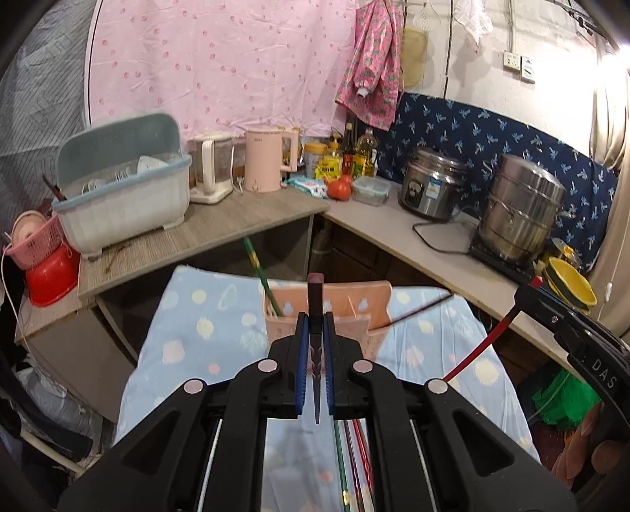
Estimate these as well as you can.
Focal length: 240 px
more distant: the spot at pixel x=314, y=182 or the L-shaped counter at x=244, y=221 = spot at pixel x=314, y=182
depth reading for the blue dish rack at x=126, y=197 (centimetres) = 42.9
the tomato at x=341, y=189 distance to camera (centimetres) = 90.3
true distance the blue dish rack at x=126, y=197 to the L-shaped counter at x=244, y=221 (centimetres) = 33.7
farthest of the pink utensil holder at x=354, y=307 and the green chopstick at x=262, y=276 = pink utensil holder
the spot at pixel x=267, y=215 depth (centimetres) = 70.4
